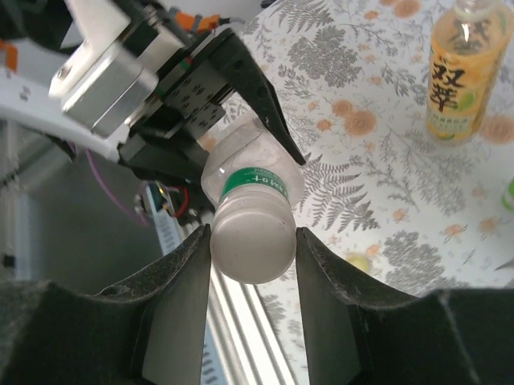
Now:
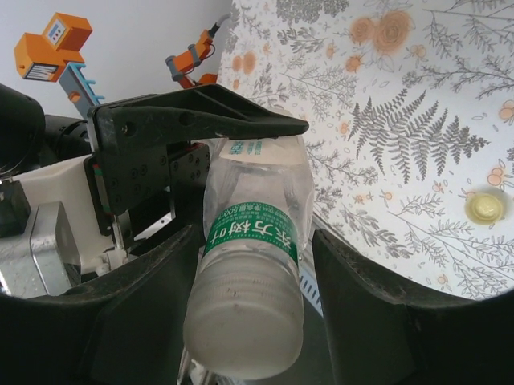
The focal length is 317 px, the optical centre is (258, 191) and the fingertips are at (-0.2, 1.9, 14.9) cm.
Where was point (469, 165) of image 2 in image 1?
[360, 235]
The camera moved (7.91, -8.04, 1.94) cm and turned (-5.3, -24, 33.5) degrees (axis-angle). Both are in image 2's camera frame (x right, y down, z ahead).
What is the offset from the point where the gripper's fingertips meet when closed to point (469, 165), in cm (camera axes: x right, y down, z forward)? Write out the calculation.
In image 1: (360, 235)
Lens distortion: small
Corrected for the turn = (360, 235) rotated by (5.3, 24, -33.5) degrees = (534, 88)
Disparity in y = 88 - 165 = -77 px
Pixels from centre = 88 - 191 = -103 px
Depth = (focal length · move down - pixels from centre · move ahead) / disparity = (317 · (-8.04) - (-103) · 1.94) / (-77) = (-2548.68 - (-199.82)) / (-77) = -2348.86 / (-77) = 30.5 cm
Right of the camera ≈ 20.5 cm
Down from the camera ≈ -2.5 cm
From the fingertips = (right, down, depth) - fingertips = (20.5, -2.5, 30.5) - (-0.2, 1.9, 14.9) = (20.7, -4.4, 15.6) cm
Between the fingers? no
